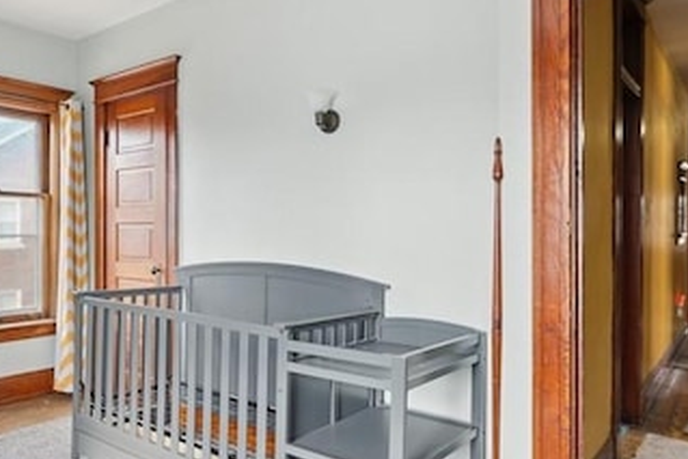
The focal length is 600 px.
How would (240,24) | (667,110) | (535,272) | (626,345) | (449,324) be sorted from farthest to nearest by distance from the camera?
(667,110) → (626,345) → (240,24) → (449,324) → (535,272)

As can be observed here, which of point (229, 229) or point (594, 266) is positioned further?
point (229, 229)

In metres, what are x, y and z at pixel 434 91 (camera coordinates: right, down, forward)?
(0.36, -0.60, 2.74)

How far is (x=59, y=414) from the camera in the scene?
3644mm

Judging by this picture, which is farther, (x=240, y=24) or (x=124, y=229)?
(x=124, y=229)

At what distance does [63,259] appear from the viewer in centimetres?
408

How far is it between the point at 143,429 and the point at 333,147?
1.63 metres

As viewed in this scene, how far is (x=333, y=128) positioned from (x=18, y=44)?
2529 mm

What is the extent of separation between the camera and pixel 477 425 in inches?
98.3

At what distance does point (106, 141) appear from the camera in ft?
13.6

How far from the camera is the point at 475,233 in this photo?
2.61 meters

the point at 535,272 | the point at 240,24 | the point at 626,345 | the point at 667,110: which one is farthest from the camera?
the point at 667,110

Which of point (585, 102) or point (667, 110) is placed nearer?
point (585, 102)

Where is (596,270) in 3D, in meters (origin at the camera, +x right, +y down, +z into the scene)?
(1.09, 0.18, 2.98)

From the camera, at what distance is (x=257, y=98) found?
11.0 ft

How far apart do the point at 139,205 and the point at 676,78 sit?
485cm

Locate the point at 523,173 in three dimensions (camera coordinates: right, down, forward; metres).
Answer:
(0.58, -0.19, 2.22)

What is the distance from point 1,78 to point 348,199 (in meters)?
2.62

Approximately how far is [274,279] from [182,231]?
34.1 inches

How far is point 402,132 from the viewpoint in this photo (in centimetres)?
282

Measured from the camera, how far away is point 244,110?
341cm

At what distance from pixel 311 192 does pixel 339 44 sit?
75cm

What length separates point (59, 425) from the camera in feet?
11.2
